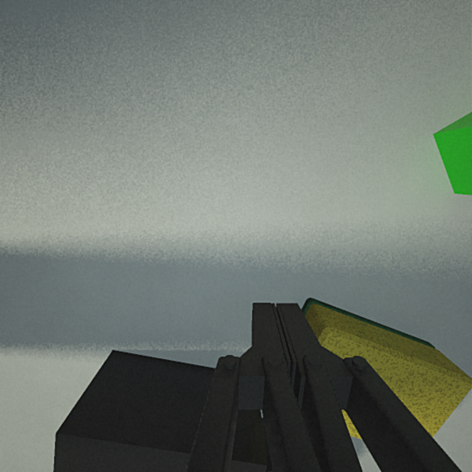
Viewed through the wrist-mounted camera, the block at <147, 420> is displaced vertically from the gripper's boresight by 1.7 inches down.
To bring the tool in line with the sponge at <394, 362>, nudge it right.
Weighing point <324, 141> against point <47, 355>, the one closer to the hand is point <324, 141>.
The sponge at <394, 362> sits 4.6 inches from the camera.
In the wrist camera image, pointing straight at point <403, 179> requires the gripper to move up.
